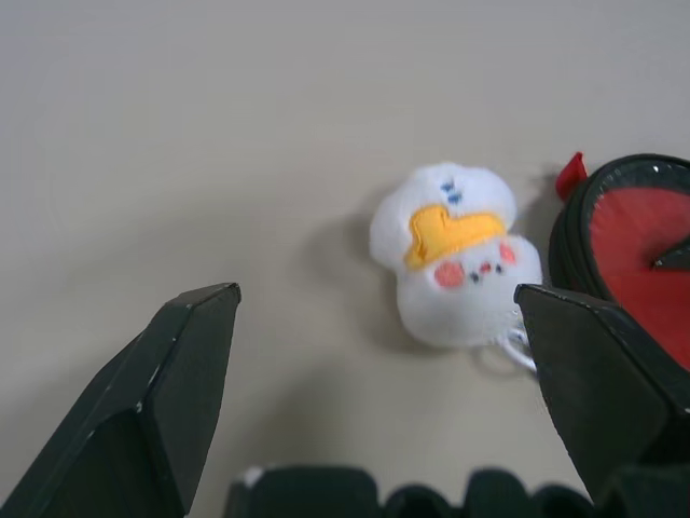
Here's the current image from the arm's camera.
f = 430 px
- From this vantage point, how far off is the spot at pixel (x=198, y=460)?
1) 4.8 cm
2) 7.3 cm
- 2
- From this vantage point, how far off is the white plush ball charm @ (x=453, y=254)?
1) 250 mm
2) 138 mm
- 2
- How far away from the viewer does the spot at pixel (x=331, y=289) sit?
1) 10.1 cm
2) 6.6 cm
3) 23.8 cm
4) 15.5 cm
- 4
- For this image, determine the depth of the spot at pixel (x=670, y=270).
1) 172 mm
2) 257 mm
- 1
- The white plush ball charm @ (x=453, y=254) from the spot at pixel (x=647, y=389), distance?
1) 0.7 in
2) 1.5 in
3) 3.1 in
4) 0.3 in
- 3
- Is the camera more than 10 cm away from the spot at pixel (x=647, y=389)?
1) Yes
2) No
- 2
